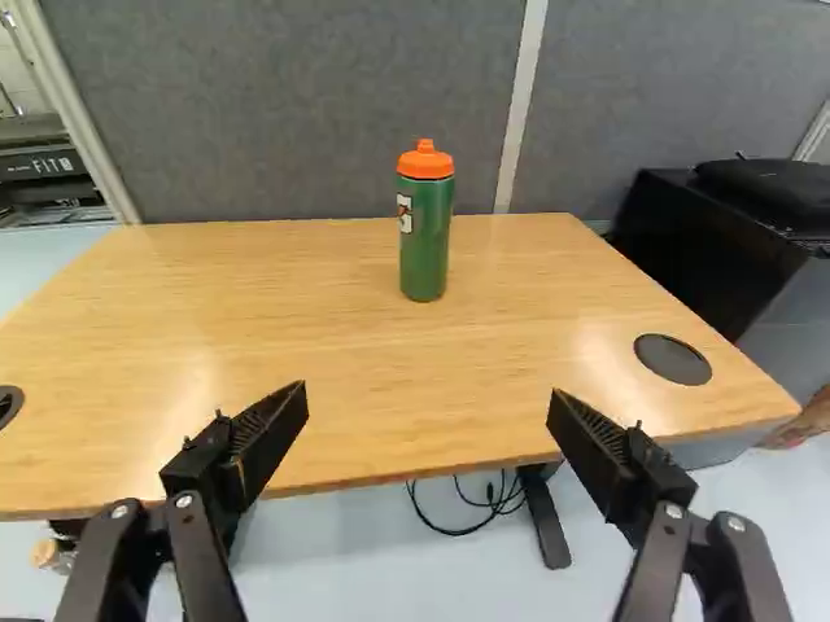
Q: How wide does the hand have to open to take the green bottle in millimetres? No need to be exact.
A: 71
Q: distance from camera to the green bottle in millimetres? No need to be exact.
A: 421
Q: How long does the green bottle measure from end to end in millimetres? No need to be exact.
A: 216
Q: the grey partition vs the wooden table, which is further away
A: grey partition
